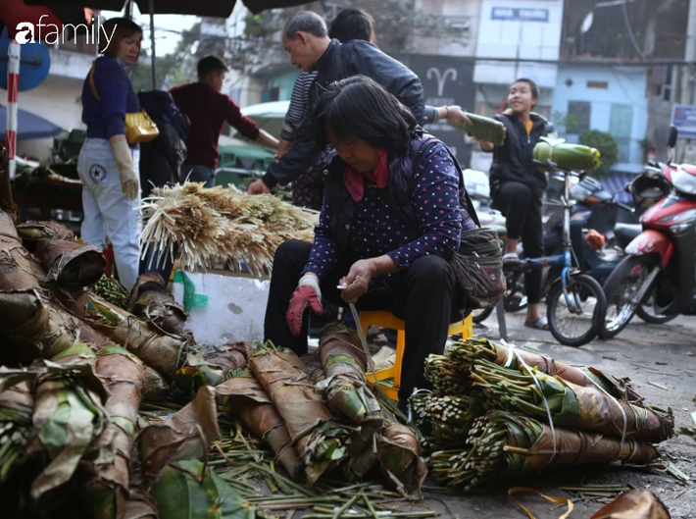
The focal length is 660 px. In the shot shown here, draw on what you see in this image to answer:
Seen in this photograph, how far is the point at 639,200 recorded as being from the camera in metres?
5.91

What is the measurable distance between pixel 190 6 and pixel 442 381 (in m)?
4.77

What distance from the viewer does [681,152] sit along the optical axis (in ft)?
68.6

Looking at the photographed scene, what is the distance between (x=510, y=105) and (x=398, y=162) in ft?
10.3

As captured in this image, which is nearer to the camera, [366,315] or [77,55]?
[366,315]

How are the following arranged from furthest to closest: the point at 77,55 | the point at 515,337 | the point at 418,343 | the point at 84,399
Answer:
the point at 77,55 → the point at 515,337 → the point at 418,343 → the point at 84,399

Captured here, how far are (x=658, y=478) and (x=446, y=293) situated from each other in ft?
3.19

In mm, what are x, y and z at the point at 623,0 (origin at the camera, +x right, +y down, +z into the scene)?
(11425, -10715, 27203)

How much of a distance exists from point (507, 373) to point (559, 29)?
93.2ft

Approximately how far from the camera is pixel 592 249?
275 inches

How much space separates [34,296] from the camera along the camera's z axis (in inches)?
73.8

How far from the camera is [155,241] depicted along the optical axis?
12.0 ft

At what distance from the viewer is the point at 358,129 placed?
8.30 feet

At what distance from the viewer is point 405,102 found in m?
3.70

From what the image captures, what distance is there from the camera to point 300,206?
425cm

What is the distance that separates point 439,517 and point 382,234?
121 cm

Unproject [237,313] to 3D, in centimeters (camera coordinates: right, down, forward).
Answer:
(-62, 30, 368)

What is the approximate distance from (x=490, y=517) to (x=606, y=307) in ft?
11.5

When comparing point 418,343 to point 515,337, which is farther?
point 515,337

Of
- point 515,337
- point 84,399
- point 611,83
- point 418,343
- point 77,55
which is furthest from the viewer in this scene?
point 611,83

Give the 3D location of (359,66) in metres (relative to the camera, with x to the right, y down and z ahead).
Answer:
(0.06, -1.11, 3.76)

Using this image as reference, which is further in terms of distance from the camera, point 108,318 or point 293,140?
point 293,140

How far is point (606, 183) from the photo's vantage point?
27734 millimetres
